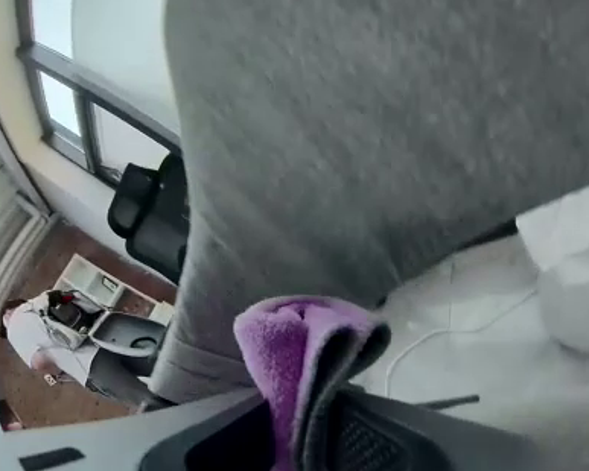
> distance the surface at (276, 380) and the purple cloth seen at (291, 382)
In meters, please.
~0.007 meters
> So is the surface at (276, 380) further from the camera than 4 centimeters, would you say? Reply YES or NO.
YES.
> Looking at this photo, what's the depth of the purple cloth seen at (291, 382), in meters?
Looks like 0.081 meters.
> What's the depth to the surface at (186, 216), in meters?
Looks like 0.927 meters.
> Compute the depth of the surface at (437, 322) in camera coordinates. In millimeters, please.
It's 650 millimeters away.
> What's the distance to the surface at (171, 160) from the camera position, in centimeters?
86.3 centimeters or so.
